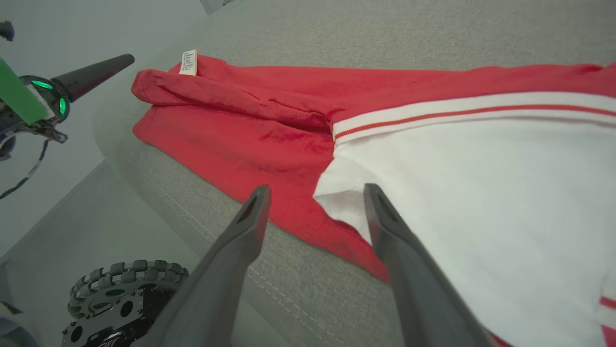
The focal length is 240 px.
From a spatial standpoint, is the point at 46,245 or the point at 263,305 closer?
the point at 263,305

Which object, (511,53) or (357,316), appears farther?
(511,53)

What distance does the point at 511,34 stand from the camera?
19.1cm

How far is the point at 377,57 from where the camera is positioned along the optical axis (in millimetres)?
221

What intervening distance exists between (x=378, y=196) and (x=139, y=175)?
0.28 m

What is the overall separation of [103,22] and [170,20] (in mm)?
217

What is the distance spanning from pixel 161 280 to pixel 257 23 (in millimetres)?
473

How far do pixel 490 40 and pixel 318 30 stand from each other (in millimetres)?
180

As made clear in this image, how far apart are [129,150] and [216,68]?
0.513ft

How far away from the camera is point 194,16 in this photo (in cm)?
91.1

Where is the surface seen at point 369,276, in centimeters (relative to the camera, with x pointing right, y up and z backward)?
(3.4, -5.9, -13.5)

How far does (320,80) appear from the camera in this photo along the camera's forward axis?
21.2 cm

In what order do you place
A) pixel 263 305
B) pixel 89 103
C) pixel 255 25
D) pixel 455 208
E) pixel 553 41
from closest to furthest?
pixel 455 208 → pixel 263 305 → pixel 553 41 → pixel 255 25 → pixel 89 103

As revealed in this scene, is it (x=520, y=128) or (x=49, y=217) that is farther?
(x=49, y=217)

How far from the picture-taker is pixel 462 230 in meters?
0.12

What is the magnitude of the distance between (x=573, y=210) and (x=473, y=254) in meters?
0.05

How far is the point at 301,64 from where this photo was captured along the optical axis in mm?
252

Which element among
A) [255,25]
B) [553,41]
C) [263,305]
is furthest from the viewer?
[255,25]

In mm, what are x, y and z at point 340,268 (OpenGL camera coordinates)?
(19, -57, -142)

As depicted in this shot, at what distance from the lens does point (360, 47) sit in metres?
0.24

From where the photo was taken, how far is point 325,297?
0.14 metres

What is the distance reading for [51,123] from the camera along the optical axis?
8.54 inches

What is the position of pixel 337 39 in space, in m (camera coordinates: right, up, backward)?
(0.031, 0.148, -0.260)
